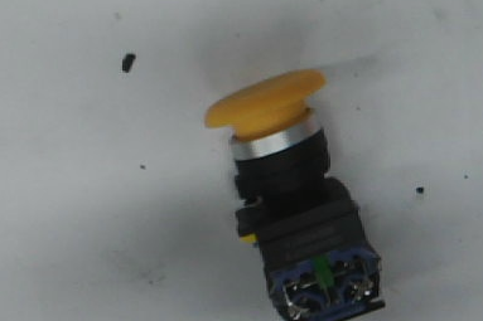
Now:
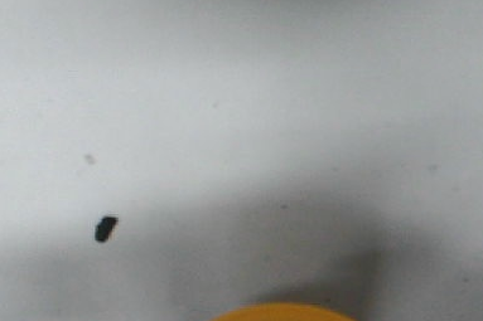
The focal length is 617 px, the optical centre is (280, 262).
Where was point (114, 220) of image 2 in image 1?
[133, 56]
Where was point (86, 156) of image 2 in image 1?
[115, 14]
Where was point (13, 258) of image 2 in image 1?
[70, 92]
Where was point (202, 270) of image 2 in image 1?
[192, 87]
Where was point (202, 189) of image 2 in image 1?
[187, 28]
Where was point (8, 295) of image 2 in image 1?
[67, 120]
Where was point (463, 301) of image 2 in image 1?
[357, 91]
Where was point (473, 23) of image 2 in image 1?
out of view
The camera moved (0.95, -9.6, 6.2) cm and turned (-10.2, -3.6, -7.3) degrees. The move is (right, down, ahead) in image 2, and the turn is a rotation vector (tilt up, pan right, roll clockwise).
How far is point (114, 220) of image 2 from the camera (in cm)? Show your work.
Match in image 1: (133, 56)
Lens distortion: small
Corrected for the turn = (133, 56) rotated by (10.2, 3.6, 7.3) degrees = (199, -88)
Shift in y = -88 - 220 = -308 px
Pixels from centre = -88 - 262 = -350 px
Depth = (focal length * move down - pixels from centre * move ahead) / shift = (617 * (-9.6) - (-350) * 6.2) / (-308) = (-5923.2 - (-2170)) / (-308) = -3753.2 / (-308) = 12.2 cm
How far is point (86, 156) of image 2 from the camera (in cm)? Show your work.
Match in image 1: (115, 14)
Lens distortion: small
Corrected for the turn = (115, 14) rotated by (10.2, 3.6, 7.3) degrees = (185, -139)
Shift in y = -139 - 156 = -295 px
Pixels from centre = -139 - 262 = -401 px
Depth = (focal length * move down - pixels from centre * move ahead) / shift = (617 * (-9.6) - (-401) * 6.2) / (-295) = (-5923.2 - (-2486.2)) / (-295) = -3437 / (-295) = 11.7 cm
